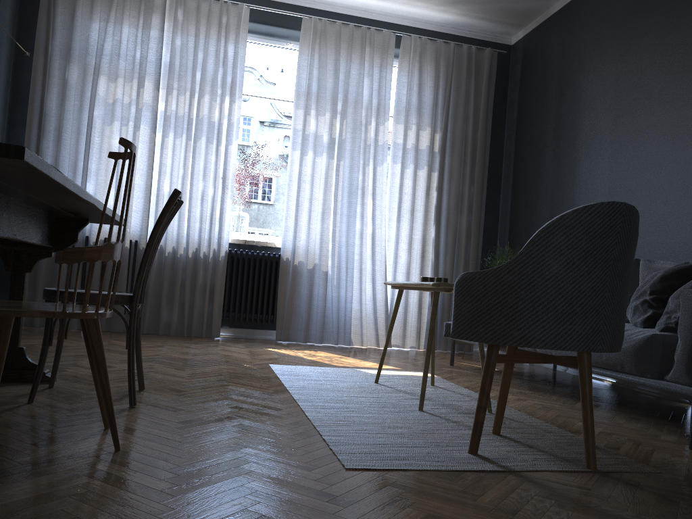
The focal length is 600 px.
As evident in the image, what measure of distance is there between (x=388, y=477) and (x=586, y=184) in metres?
3.49

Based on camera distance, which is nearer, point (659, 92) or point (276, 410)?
point (276, 410)

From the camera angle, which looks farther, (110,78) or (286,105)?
(286,105)

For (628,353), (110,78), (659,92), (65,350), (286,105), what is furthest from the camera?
(286,105)

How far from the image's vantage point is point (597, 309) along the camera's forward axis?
1805mm

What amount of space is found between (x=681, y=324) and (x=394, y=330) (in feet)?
10.2

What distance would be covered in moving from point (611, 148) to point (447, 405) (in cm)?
252

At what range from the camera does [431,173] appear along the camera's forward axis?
5.32 meters

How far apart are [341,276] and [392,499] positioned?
148 inches

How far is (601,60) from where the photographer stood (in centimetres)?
438

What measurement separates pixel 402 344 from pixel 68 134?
3229 millimetres

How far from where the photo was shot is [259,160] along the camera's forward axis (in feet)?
16.4

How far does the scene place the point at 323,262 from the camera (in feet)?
16.6

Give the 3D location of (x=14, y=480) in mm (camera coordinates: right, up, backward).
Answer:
(-744, -474, -1345)

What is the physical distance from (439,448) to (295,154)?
3.59 metres

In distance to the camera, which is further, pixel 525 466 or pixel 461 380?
pixel 461 380

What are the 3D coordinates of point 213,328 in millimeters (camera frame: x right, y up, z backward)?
(-1079, -479, -4867)

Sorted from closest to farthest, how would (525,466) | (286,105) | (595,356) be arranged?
(525,466)
(595,356)
(286,105)

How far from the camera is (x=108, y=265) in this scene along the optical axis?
4.72m

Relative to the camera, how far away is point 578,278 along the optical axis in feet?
5.83

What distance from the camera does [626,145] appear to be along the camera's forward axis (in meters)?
4.03

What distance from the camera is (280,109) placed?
5447mm

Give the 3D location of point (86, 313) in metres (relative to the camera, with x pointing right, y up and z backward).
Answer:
(-0.67, -0.11, -1.54)
